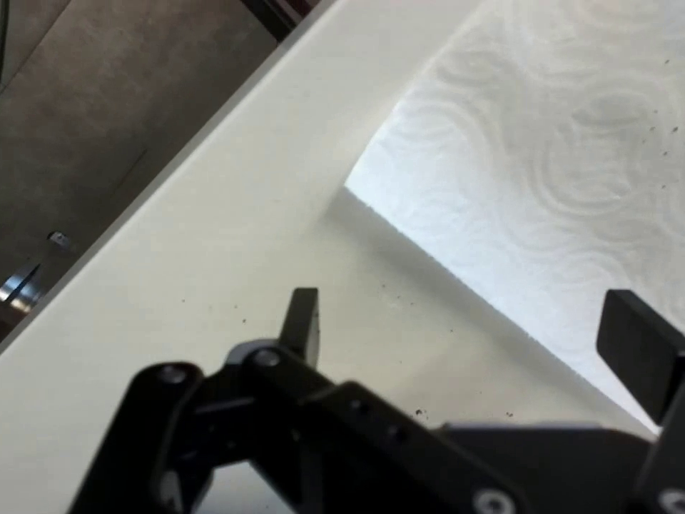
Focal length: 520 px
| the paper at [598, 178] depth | 218 mm |
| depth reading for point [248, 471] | 300 mm |
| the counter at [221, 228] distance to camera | 222 mm |
